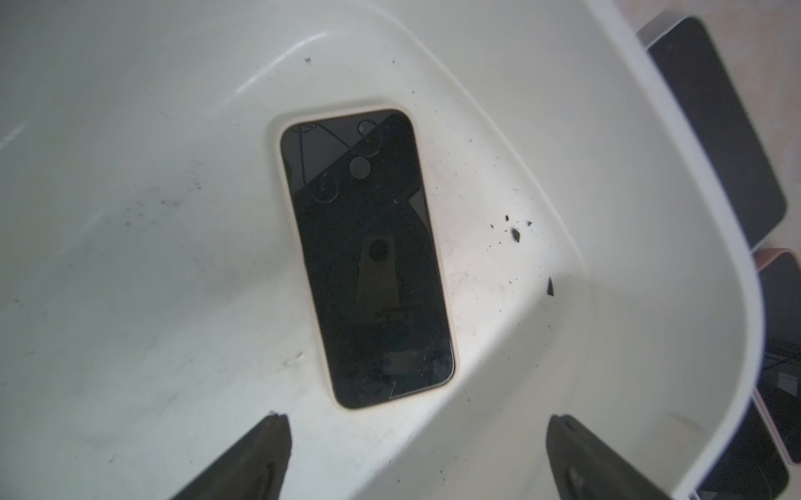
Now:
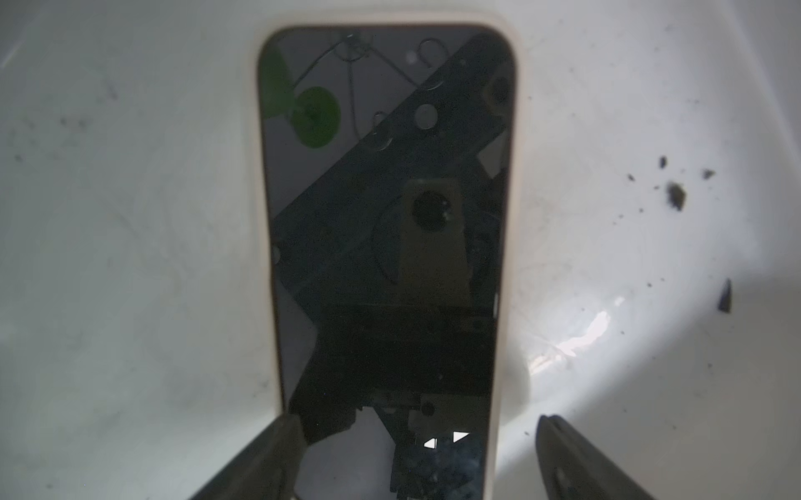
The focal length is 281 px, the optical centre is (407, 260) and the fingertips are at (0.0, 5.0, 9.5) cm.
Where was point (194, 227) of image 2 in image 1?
[243, 262]
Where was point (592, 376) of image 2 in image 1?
[487, 338]
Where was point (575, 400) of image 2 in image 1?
[480, 354]
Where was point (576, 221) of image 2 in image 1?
[468, 250]
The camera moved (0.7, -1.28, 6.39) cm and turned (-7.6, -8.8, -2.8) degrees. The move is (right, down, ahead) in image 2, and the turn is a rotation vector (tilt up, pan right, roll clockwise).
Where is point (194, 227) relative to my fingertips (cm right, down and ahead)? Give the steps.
Same point in image 1: (243, 262)
Lens distortion: small
With the camera's turn undone = (243, 262) rotated by (7.6, 8.8, 2.8) degrees = (296, 219)
Disparity in x = 296 - 194 = 102 px
Pixels from centre = 296 - 407 = -111 px
Depth = (focal length · move right - pixels from centre · move ahead) / disparity = (281 · 0.7 - (-111) · 6.39) / 102 = (196.7 - (-709.29)) / 102 = 905.99 / 102 = 8.9 cm
Right of the camera = (x - centre x) · depth / focal length = (194 - 407) · 8.9 / 281 = -6.7 cm
Down from the camera = (y - centre y) · depth / focal length = (227 - 260) · 8.9 / 281 = -1.0 cm
From the fingertips = (right, down, depth) - fingertips = (-6.7, -1.0, 8.9) - (0.0, 5.0, 9.5) = (-6.7, -6.0, -0.6) cm
Between the fingers? no
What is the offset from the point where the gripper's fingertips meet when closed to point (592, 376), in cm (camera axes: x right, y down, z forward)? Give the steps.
Same point in image 1: (487, 338)
Lens distortion: small
With the camera's turn undone = (487, 338) rotated by (7.6, 8.8, 2.8) degrees = (530, 307)
Disparity in y = 307 - 376 = -69 px
Pixels from centre = 307 - 260 = 47 px
Depth = (focal length · move down - pixels from centre · move ahead) / disparity = (281 · (-1.28) - 47 · 6.39) / (-69) = (-359.68 - 300.33) / (-69) = -660.01 / (-69) = 9.6 cm
Right of the camera ≈ 6.3 cm
Down from the camera ≈ 3.7 cm
From the fingertips = (right, down, depth) - fingertips = (6.3, 3.7, 9.6) - (0.0, 5.0, 9.5) = (6.3, -1.3, 0.1) cm
Between the fingers? no
